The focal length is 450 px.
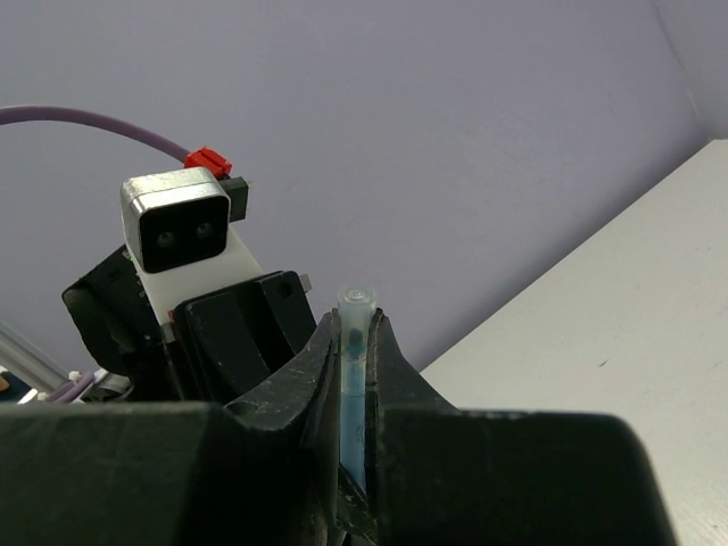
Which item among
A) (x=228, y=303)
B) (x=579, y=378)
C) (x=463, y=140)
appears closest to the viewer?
(x=228, y=303)

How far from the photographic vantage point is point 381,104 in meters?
0.62

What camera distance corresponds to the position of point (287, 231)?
0.65 metres

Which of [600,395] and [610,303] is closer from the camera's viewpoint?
[600,395]

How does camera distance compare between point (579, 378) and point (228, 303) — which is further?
point (579, 378)

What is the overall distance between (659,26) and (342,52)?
47.4 centimetres

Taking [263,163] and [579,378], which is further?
[263,163]

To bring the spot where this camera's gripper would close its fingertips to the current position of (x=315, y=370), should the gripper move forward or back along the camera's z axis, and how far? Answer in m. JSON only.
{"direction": "back", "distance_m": 0.053}

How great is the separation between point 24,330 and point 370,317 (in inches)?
27.24

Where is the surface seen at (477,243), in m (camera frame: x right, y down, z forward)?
(0.164, -0.042, 0.708)

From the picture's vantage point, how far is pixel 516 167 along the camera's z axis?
2.241 ft

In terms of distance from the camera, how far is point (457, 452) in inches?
1.26

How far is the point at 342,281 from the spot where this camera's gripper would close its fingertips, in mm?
541

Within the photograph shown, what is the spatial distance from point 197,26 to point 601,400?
2.130 ft

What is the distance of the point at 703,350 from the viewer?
1.457 ft

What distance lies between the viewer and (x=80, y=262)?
611 mm

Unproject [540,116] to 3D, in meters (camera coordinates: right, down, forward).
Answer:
(0.251, -0.231, 0.667)

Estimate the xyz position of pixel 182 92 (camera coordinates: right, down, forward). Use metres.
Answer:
(-0.246, -0.230, 0.575)

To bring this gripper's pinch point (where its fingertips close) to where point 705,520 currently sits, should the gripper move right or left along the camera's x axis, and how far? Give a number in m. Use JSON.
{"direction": "right", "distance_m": 0.262}

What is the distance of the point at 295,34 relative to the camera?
57.9 cm

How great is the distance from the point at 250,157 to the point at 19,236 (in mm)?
323

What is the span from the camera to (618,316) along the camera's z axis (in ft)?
1.80

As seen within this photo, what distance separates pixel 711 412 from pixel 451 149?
44.4 cm

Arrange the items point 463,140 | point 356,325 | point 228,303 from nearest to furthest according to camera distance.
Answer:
point 356,325
point 228,303
point 463,140

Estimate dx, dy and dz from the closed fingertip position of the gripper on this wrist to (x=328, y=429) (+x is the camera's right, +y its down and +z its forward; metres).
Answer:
(-0.003, 0.010, -0.070)

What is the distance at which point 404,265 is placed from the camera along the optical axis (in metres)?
0.70

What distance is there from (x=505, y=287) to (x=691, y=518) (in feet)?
1.39
